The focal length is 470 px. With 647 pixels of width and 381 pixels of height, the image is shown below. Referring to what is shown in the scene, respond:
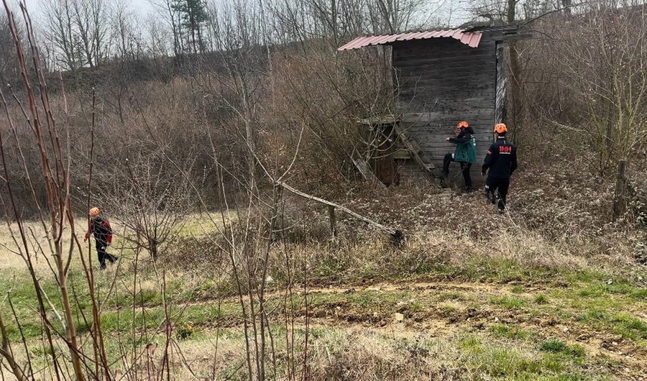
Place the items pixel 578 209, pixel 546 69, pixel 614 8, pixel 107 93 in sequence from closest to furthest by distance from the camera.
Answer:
pixel 578 209
pixel 614 8
pixel 546 69
pixel 107 93

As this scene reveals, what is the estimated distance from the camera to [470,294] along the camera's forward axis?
6949 mm

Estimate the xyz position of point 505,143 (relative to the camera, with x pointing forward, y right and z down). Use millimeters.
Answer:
(10141, 3916, -1005)

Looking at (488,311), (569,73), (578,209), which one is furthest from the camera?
(569,73)

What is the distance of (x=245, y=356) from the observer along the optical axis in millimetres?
5066

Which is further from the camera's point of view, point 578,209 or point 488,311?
point 578,209

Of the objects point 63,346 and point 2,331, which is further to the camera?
point 63,346

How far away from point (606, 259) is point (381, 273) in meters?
3.62

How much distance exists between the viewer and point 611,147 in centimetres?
1228

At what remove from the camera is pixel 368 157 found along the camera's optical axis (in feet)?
44.3

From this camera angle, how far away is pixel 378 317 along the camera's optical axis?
659 cm

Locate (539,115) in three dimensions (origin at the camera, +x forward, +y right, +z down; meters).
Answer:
(19.98, 9.13, -3.16)

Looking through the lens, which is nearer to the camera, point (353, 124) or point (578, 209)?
point (578, 209)

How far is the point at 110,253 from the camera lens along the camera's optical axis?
13.7 meters

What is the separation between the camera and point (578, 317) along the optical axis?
5820 mm

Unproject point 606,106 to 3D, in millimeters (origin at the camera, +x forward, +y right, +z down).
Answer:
(12648, 7582, -2256)

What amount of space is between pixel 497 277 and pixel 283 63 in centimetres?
1545

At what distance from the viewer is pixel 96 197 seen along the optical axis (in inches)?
522

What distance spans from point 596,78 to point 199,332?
11.5 m

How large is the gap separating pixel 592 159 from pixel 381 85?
20.3ft

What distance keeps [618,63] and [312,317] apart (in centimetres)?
970

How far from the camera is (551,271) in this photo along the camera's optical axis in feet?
24.4

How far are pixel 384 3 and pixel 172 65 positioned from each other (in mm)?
22038
